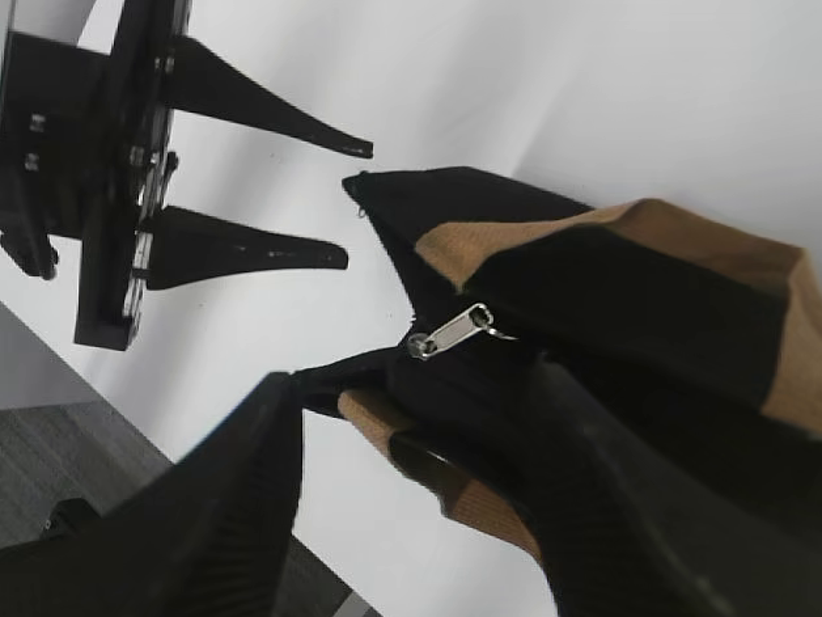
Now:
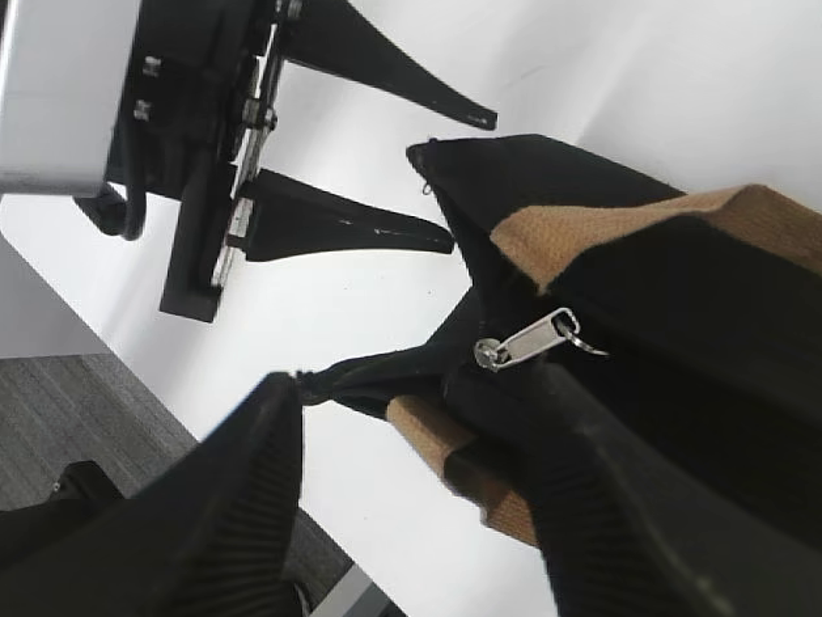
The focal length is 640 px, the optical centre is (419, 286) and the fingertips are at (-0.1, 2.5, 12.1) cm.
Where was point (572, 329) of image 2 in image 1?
[487, 321]
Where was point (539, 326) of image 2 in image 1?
[459, 320]
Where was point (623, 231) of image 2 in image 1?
[526, 239]
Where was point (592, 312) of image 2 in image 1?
[504, 307]
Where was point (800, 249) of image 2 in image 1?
[699, 251]
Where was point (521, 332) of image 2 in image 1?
[445, 325]
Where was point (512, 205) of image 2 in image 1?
[434, 223]
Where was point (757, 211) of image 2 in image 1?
[654, 221]
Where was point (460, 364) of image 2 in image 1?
[396, 358]
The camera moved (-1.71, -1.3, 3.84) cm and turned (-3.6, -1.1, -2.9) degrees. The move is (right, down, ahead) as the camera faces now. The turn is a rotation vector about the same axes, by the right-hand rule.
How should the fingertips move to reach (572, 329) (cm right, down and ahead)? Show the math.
Match in image 1: (487, 321)
Lens distortion: small
Corrected for the turn = (487, 321) rotated by (3.6, 1.1, 2.9) degrees = (498, 285)
Shift in x = 498 − 572 = -74 px
Pixels from centre = 498 − 419 = 79 px
Depth = (focal length × move right − pixels from centre × move ahead) ÷ shift = (640 × (-1.71) − 79 × 3.84) ÷ (-74) = (-1094.4 − 303.36) ÷ (-74) = -1397.76 ÷ (-74) = 18.9 cm
Right of the camera = (x − centre x) × depth ÷ focal length = (572 − 419) × 18.9 ÷ 640 = 4.5 cm
Down from the camera = (y − centre y) × depth ÷ focal length = (329 − 286) × 18.9 ÷ 640 = 1.3 cm
Offset = (right, down, depth) − fingertips = (4.5, 1.3, 18.9) − (-0.1, 2.5, 12.1) = (4.6, -1.2, 6.8) cm
Between the fingers? no
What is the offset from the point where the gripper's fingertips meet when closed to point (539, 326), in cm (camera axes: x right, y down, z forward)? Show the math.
Match in image 1: (459, 320)
Lens distortion: small
Corrected for the turn = (459, 320) rotated by (3.6, 1.1, 2.9) degrees = (471, 282)
Shift in x = 471 − 539 = -68 px
Pixels from centre = 471 − 419 = 52 px
Depth = (focal length × move right − pixels from centre × move ahead) ÷ shift = (640 × (-1.71) − 52 × 3.84) ÷ (-68) = (-1094.4 − 199.68) ÷ (-68) = -1294.08 ÷ (-68) = 19.0 cm
Right of the camera = (x − centre x) × depth ÷ focal length = (539 − 419) × 19.0 ÷ 640 = 3.6 cm
Down from the camera = (y − centre y) × depth ÷ focal length = (326 − 286) × 19.0 ÷ 640 = 1.2 cm
Offset = (right, down, depth) − fingertips = (3.6, 1.2, 19.0) − (-0.1, 2.5, 12.1) = (3.7, -1.3, 6.9) cm
Between the fingers? no
